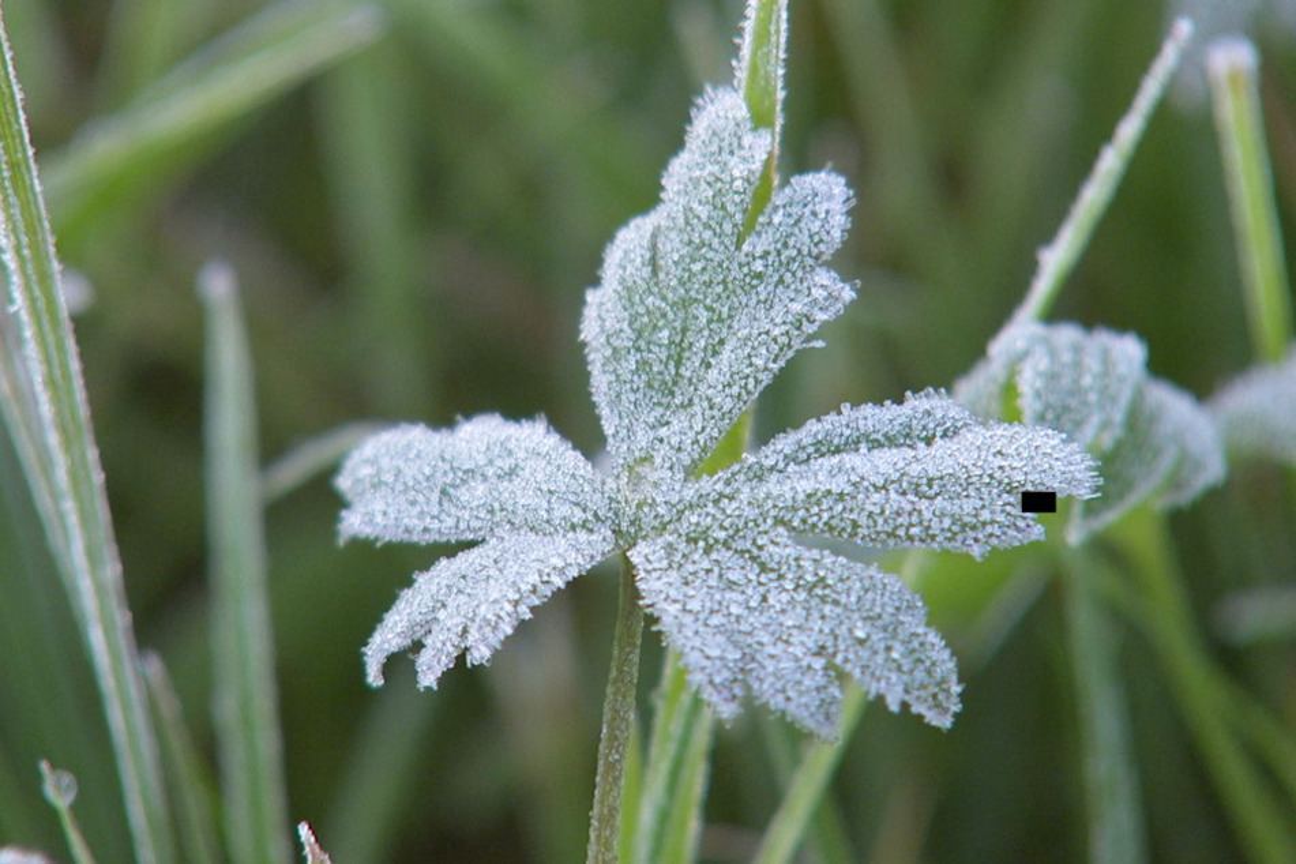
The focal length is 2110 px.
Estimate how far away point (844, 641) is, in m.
0.091
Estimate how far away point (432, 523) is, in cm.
9.8
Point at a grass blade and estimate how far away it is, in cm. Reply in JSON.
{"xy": [1104, 724], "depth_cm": 14.3}
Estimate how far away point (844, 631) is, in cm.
9.1
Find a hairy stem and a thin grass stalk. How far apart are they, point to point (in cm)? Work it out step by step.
Hairy stem: pixel (616, 724), depth ≈ 9.7 cm
Thin grass stalk: pixel (1100, 181), depth ≈ 11.7 cm
Offset across the image ≈ 3.8 cm
Depth offset = 11.7 - 9.7 = 2.0 cm
Straight-line distance = √(offset across the image² + depth offset²) = √(3.8² + 2.0²) = 4.3 cm
